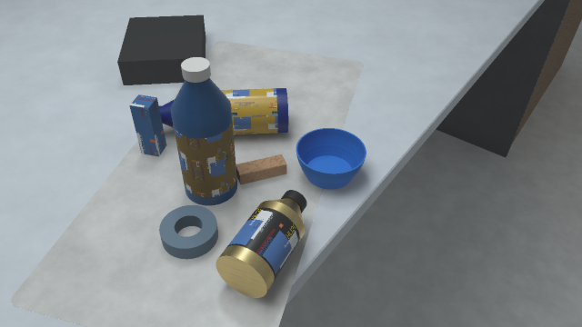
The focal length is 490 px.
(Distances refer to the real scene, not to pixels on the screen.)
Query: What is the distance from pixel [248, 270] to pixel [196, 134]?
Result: Approx. 16.0 centimetres.
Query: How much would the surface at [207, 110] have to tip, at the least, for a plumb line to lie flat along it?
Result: Approx. 30 deg.
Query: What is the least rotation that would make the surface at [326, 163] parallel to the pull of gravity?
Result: Approx. 90 deg.
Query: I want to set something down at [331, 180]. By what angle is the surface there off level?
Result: Approx. 73 deg.
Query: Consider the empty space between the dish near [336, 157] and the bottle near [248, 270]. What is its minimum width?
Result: Approx. 4.7 centimetres.
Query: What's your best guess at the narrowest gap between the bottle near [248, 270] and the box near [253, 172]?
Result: Approx. 6.5 centimetres.
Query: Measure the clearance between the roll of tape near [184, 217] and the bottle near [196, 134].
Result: Approx. 1.8 centimetres.
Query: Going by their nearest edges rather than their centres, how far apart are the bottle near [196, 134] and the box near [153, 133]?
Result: Approx. 6.3 centimetres.
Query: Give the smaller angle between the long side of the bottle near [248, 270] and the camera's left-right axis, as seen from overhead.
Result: Approx. 63 deg.
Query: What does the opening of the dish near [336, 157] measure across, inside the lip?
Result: Approx. 8.8 centimetres.
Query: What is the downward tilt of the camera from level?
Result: Approx. 42 deg.
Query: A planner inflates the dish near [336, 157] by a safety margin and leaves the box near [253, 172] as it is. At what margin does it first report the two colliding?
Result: Approx. 1.6 centimetres.
